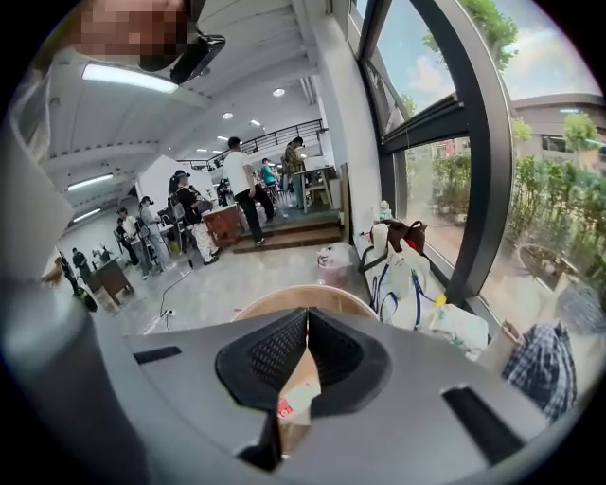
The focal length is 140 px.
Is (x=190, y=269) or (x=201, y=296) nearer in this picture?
(x=201, y=296)

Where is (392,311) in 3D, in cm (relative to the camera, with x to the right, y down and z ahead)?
(32.0, 27.0, 47.2)

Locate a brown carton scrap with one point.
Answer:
(294, 404)

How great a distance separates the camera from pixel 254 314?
0.589 meters

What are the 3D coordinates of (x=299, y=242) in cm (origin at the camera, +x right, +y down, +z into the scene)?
(-12.5, 2.2, 205.0)

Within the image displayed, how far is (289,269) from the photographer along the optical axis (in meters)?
1.604

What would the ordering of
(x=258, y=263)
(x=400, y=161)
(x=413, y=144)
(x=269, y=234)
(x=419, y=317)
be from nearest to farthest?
(x=419, y=317)
(x=413, y=144)
(x=400, y=161)
(x=258, y=263)
(x=269, y=234)

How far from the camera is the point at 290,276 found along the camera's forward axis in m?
1.492

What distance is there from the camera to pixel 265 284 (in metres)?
1.434

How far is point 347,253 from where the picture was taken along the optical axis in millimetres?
1116

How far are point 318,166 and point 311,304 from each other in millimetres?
2453

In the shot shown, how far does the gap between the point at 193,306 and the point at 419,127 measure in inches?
89.94

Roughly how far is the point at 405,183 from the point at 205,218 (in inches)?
125.06

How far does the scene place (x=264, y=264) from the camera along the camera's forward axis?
1814 mm

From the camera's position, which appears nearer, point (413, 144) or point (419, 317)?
point (419, 317)

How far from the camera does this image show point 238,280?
62.07 inches

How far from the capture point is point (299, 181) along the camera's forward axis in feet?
9.488

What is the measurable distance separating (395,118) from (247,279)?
2085 mm
